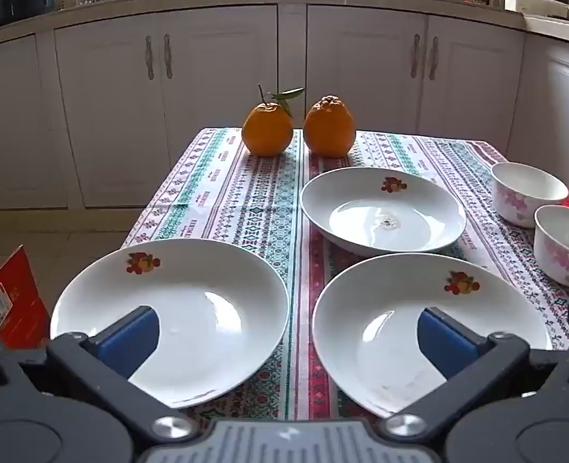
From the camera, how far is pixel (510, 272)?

That's 36.3 centimetres.

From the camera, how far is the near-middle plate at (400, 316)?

That's 31.3 centimetres.

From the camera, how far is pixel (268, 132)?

That's 57.5 centimetres.

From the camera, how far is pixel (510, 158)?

That's 127.6 centimetres.

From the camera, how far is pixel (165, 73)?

That's 114.1 centimetres.

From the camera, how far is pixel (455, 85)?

That's 116.7 centimetres.

